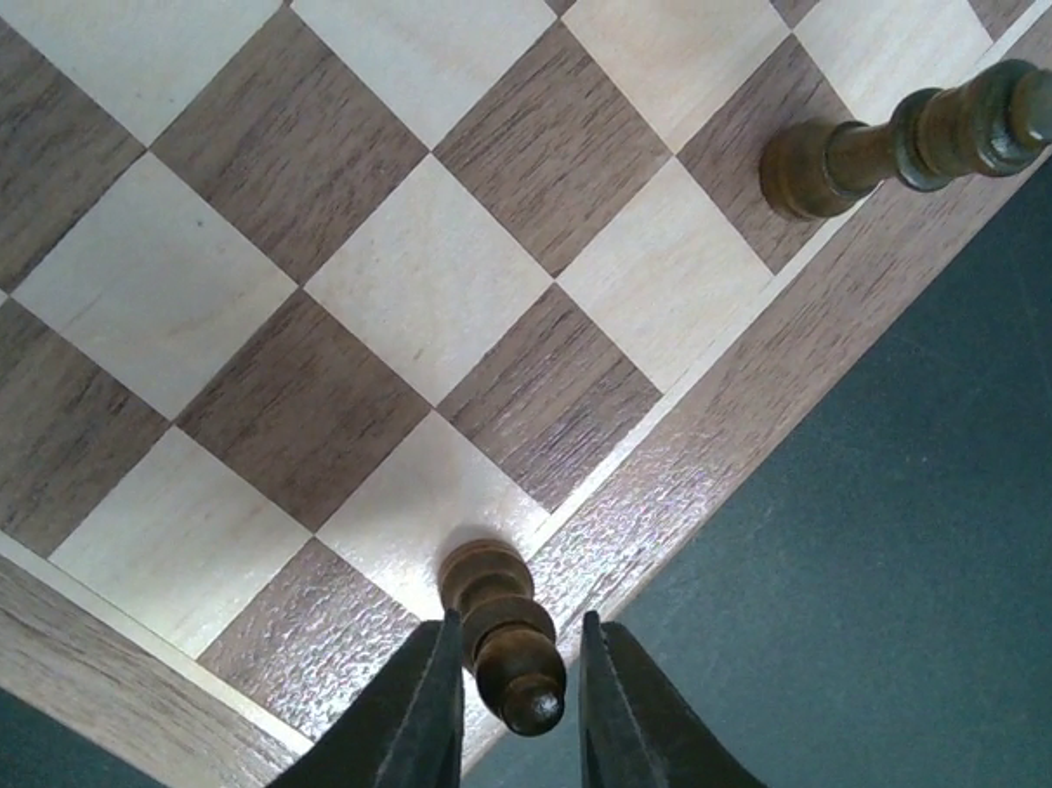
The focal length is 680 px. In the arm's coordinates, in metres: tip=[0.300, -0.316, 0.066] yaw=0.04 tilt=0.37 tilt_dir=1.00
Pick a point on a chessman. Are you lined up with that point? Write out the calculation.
Chessman: pixel (990, 125)
Going straight down, the gripper lands at: (524, 656)
Gap right in the image ≈ 0.054 m
Gap up in the image ≈ 0.070 m
Image right, in the arm's axes = (cos(yaw), sin(yaw)) = (cos(0.04), sin(0.04)) = (0.999, 0.040)
Image up, in the arm's axes = (-sin(yaw), cos(yaw)) = (-0.040, 0.999)
Move = gap right × image right + gap up × image up = 0.054 × (0.999, 0.040) + 0.070 × (-0.040, 0.999) = (0.051, 0.072) m
Target = tip + move = (0.300, -0.316) + (0.051, 0.072) = (0.351, -0.244) m
Distance to move = √(0.051² + 0.072²) = 0.088 m
Lined up (within 0.02 m)? 0.088 ≥ 0.02, so no
